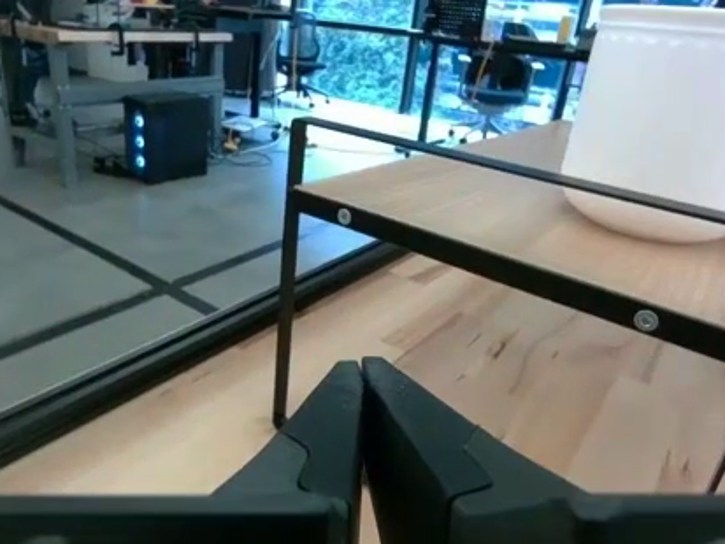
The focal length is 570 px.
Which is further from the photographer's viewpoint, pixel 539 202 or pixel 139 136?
pixel 139 136

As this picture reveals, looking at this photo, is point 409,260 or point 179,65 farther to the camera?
point 179,65

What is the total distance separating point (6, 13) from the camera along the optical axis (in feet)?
10.454

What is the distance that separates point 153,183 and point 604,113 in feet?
11.611

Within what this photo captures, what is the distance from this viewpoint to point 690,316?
20.0 cm

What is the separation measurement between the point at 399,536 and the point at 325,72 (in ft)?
17.852

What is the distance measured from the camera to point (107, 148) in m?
3.596

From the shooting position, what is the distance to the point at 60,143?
313.5 cm

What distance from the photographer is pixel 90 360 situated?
1.743 meters

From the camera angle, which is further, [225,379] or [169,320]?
[169,320]

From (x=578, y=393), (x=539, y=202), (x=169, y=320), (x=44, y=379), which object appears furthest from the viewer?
(x=169, y=320)

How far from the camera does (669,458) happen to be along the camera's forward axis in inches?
14.35

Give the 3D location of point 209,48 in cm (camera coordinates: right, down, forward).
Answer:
(-102.6, -149.6, 373.9)

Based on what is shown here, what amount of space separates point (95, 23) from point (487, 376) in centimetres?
349.9

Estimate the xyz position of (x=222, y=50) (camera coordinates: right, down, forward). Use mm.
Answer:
(-965, -1517, 3831)

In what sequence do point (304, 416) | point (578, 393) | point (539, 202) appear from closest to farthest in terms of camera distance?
point (304, 416)
point (539, 202)
point (578, 393)

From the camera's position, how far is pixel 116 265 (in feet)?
7.817

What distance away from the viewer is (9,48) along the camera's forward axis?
319.8 cm

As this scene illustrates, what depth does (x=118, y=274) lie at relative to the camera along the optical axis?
2.314 metres

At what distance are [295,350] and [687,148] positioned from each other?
0.277 metres

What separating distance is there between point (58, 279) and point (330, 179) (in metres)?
2.266

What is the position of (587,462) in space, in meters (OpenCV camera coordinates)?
(0.133, 0.114, 0.351)

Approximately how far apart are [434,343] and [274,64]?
4.774m
